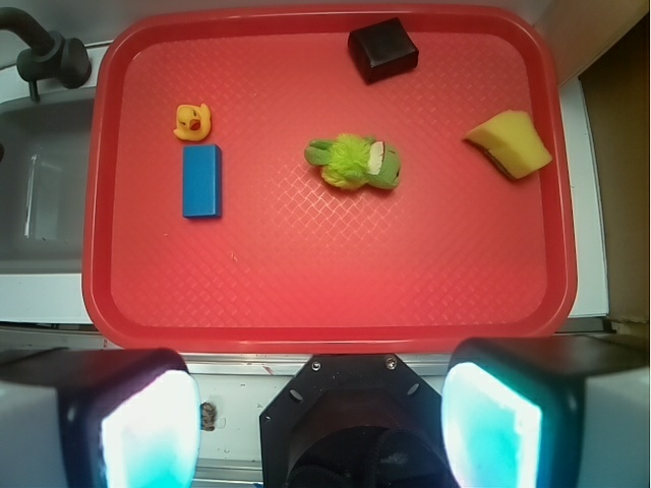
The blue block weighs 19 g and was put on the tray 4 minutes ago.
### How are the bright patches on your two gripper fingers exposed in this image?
Overexposed, glowing white and cyan

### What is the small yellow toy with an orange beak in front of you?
A rubber duck

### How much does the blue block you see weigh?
The blue block weighs 19 g.

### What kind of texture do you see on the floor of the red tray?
A raised crisscross pattern

### Can you tell how far the yellow rubber duck at (191, 121) is from the camera, in millimeters? Return JSON.
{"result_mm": 281}

